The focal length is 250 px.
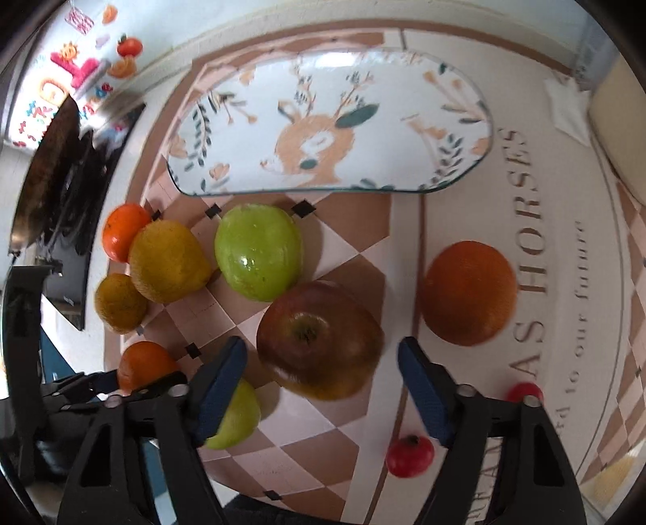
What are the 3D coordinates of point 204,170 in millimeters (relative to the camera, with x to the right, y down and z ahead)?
(-104, -92, 191)

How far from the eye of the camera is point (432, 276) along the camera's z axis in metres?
0.116

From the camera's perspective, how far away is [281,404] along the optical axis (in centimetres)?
15.9

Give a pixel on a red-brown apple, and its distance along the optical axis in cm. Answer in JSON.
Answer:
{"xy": [320, 339], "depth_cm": 10.2}

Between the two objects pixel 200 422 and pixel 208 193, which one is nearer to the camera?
pixel 200 422

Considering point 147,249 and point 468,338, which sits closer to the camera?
point 468,338

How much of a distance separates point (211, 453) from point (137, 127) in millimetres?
466

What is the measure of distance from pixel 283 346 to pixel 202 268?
10.1 cm

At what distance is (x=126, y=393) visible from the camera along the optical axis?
0.112 metres

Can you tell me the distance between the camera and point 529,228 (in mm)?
133

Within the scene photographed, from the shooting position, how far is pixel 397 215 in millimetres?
158

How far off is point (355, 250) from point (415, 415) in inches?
4.64

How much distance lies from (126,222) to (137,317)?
8.8 centimetres

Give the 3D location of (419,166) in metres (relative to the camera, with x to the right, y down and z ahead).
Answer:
(0.066, -0.073, 0.148)

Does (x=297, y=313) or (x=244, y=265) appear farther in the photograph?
(x=244, y=265)

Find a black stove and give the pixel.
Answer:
[65,194]

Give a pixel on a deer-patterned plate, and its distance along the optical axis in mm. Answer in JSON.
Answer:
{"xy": [330, 122], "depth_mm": 173}

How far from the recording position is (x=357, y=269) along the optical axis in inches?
6.29

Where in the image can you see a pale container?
(621, 122)

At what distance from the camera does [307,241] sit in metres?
0.170

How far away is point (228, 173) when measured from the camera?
18.5 cm
